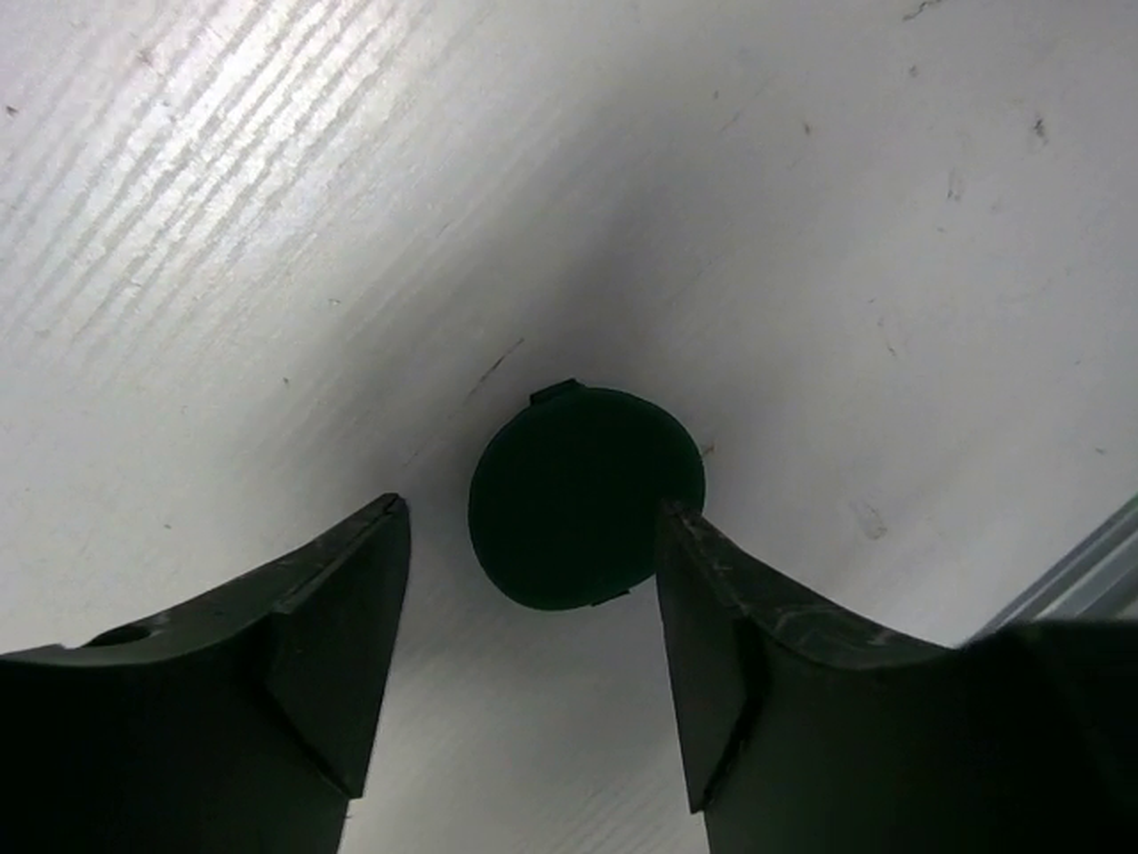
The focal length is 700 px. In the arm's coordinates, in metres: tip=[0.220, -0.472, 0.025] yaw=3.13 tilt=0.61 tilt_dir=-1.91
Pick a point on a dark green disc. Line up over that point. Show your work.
Dark green disc: at (585, 499)
Where the gripper would land: (529, 508)
Gap right in the image ≈ 0.012 m
Gap up in the image ≈ 0.001 m
Image right, in the arm's axes = (cos(yaw), sin(yaw)) = (cos(3.13), sin(3.13)) = (-1.000, 0.012)
Image up, in the arm's axes = (-sin(yaw), cos(yaw)) = (-0.012, -1.000)
Move = gap right × image right + gap up × image up = 0.012 × (-1.000, 0.012) + 0.001 × (-0.012, -1.000) = (-0.012, -0.001) m
New position = tip + move = (0.220, -0.472) + (-0.012, -0.001) = (0.208, -0.473) m
Distance to move = √((-0.012)² + (-0.001)²) = 0.012 m
Lined up before the move (within 0.02 m)? 0.012 < 0.02, so yes
